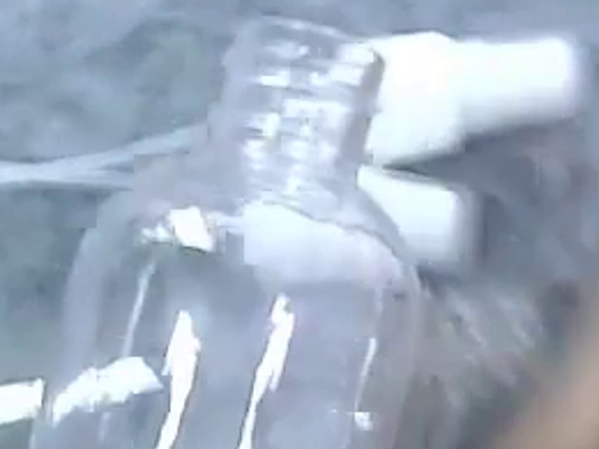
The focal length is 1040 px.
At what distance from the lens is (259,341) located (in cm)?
14.7

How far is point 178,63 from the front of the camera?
0.217m

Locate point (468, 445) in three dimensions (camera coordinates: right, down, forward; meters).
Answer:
(0.033, 0.042, 0.199)

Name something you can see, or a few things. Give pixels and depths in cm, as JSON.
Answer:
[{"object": "uncapped bottle", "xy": [229, 316], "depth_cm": 14.7}]

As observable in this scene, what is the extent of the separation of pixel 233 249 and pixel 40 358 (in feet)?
0.238

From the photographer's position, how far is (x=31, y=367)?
7.96 inches

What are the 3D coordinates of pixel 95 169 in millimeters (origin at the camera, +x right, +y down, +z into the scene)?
(-41, -11, 212)

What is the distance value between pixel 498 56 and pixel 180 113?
63 mm

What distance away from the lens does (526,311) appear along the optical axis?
0.671 ft

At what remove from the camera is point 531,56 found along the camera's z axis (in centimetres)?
21.0

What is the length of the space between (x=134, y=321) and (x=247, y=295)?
0.67 inches

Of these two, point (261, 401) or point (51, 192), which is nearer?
point (261, 401)

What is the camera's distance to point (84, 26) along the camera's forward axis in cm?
21.9

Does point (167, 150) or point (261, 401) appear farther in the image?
point (167, 150)

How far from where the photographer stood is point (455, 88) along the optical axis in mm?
206

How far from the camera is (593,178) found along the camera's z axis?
0.211 metres

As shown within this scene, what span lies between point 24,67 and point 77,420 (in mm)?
97
